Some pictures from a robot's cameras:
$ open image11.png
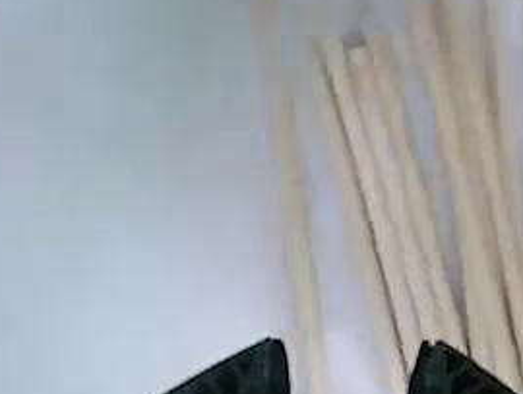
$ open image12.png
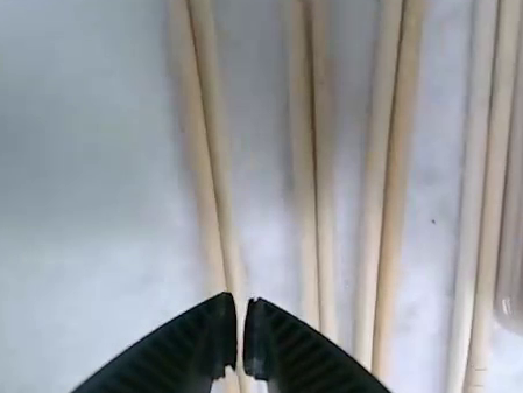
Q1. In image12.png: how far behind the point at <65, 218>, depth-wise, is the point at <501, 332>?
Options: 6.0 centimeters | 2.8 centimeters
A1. 2.8 centimeters

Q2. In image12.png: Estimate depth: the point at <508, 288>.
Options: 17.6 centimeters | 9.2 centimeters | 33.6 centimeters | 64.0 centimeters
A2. 17.6 centimeters

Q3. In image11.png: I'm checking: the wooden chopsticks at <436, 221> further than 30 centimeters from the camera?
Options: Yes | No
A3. No

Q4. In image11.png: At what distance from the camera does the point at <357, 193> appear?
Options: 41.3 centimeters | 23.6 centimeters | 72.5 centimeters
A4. 23.6 centimeters

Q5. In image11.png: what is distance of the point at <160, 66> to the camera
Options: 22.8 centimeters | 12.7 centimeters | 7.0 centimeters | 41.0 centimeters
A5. 22.8 centimeters

